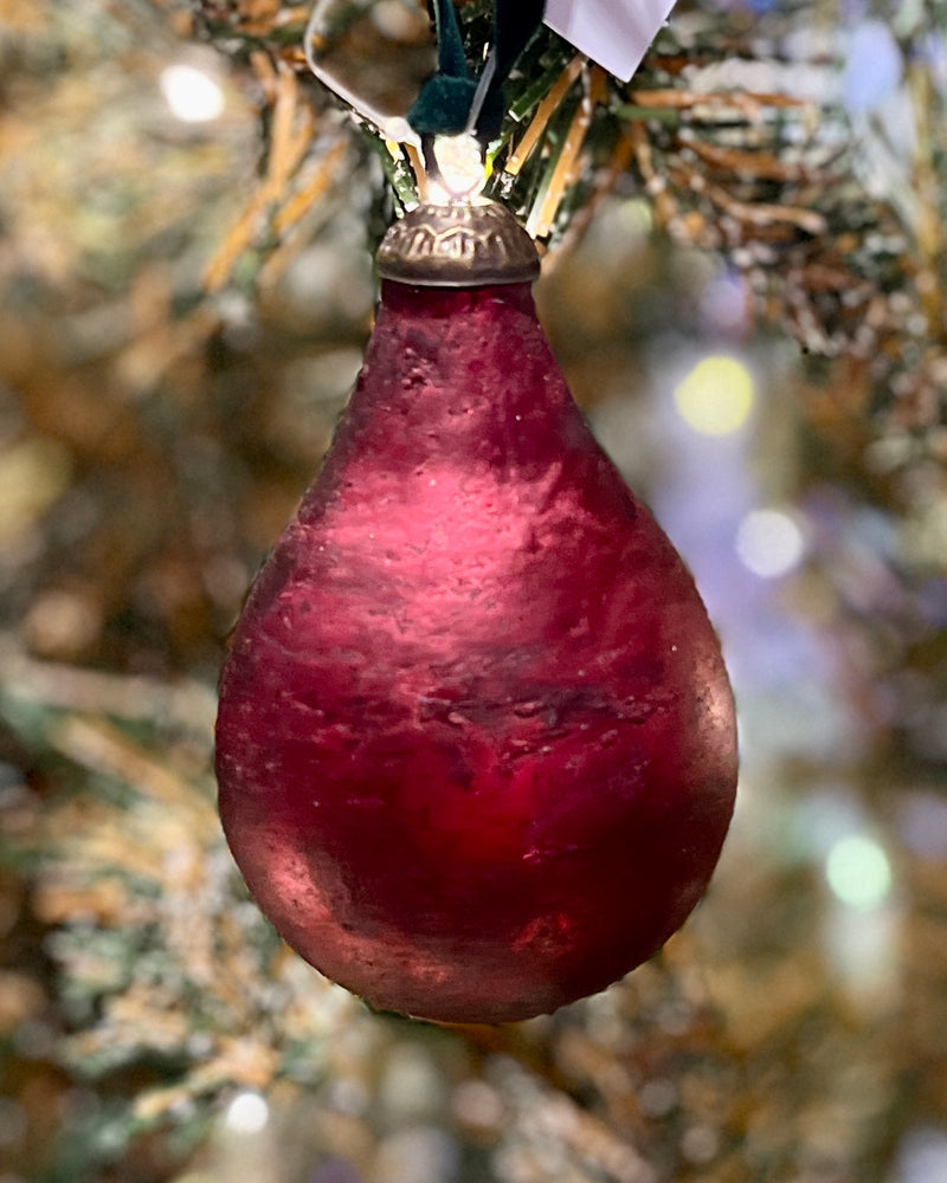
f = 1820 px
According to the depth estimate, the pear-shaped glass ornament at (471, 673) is twenty-three centimetres from the camera.
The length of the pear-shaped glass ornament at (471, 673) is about ten centimetres.
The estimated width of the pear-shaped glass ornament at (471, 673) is six centimetres.
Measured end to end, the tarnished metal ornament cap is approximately two centimetres.
